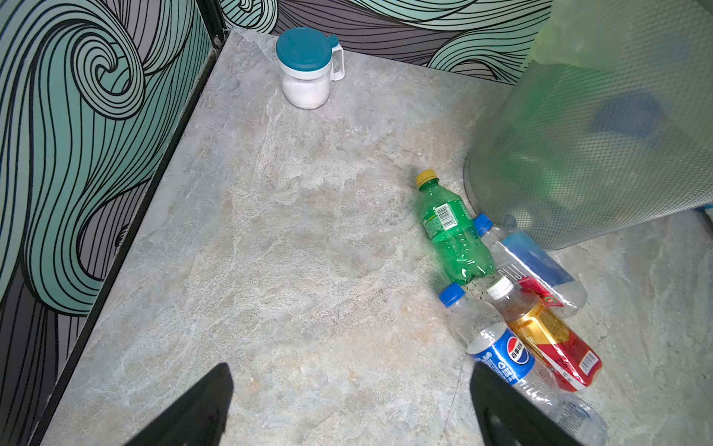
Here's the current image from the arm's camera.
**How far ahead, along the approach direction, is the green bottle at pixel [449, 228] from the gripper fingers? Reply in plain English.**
Looks like 22.9 cm.

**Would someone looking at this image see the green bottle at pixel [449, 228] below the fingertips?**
No.

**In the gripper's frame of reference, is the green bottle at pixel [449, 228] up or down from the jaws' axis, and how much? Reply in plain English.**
The TCP, moving up or down in the gripper frame to center on the green bottle at pixel [449, 228], needs to go 5.7 cm down.

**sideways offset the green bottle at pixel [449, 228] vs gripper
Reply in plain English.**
Roughly 13.2 cm to the right for the green bottle at pixel [449, 228].

